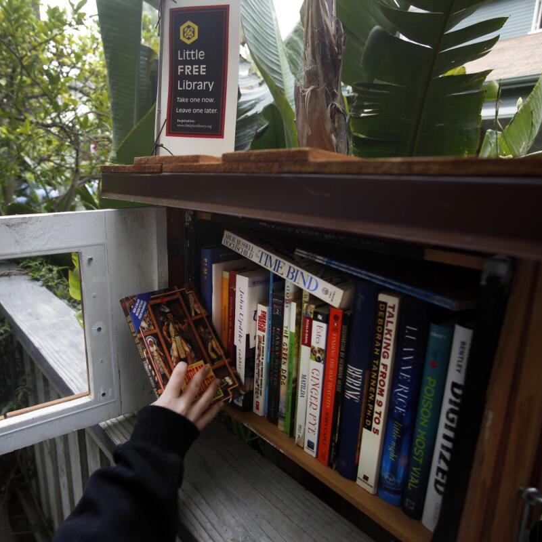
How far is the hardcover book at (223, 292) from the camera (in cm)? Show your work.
Endpoints: (245, 259), (219, 336)
Actual span ≈ 18.6 cm
Span in the image = √((245 - 219)² + (336 - 259)²) = 81 px
Focal length ≈ 390 px
Distance = focal length × actual span / span in the image = 390 × 18.6 / 81 = 89.6 cm
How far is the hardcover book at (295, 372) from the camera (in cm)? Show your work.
Endpoints: (302, 291), (286, 433)
Actual span ≈ 26.9 cm
Span in the image = √((302 - 286)² + (433 - 291)²) = 143 px
Distance = focal length × actual span / span in the image = 390 × 26.9 / 143 = 73.4 cm
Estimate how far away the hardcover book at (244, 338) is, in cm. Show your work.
Endpoints: (252, 270), (244, 409)
Actual span ≈ 29.3 cm
Span in the image = √((252 - 244)² + (409 - 270)²) = 139 px
Distance = focal length × actual span / span in the image = 390 × 29.3 / 139 = 82.2 cm
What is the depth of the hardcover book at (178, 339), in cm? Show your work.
Endpoints: (180, 288), (226, 403)
Actual span ≈ 28.0 cm
Span in the image = √((226 - 180)² + (403 - 288)²) = 124 px
Distance = focal length × actual span / span in the image = 390 × 28.0 / 124 = 88.1 cm
